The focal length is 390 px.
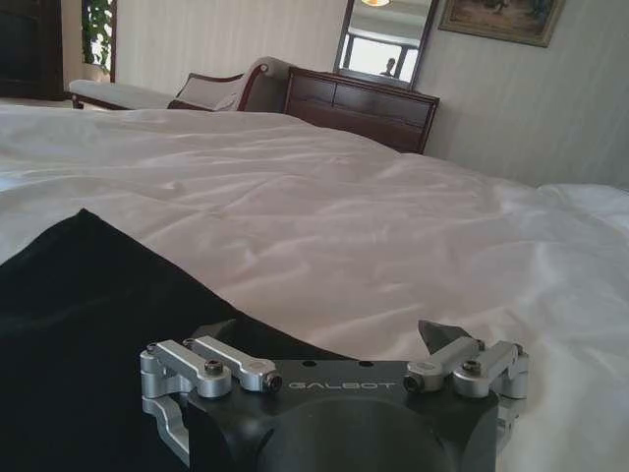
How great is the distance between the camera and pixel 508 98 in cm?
297.2

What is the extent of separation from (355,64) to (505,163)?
148.6 cm

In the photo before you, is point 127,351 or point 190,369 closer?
point 190,369

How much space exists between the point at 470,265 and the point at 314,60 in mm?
3283

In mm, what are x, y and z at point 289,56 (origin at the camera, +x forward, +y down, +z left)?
(3385, -1617, 186)

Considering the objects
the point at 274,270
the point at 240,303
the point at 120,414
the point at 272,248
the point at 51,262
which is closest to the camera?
the point at 120,414

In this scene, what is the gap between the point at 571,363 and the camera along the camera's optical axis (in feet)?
1.01

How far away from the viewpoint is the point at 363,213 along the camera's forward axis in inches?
21.06

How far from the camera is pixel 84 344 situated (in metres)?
0.20

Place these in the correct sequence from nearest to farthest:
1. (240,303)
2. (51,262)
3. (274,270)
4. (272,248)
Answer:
(51,262)
(240,303)
(274,270)
(272,248)

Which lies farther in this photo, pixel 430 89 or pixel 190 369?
pixel 430 89

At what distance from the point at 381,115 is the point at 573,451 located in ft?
9.28

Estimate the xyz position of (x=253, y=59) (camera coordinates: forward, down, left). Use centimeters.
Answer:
(349.5, -164.3, 52.5)

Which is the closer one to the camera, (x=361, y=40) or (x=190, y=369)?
(x=190, y=369)

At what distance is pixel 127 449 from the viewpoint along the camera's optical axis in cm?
17.1

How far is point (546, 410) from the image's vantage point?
251 mm

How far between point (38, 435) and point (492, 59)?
11.419ft

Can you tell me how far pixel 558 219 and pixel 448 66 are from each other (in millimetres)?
2748

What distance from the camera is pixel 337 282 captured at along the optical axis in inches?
13.83

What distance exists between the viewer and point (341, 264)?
1.265 feet

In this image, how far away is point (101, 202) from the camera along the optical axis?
1.234ft

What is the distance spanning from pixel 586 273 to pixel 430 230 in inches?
7.98

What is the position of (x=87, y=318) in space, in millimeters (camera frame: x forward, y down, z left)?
(214, 44, 125)
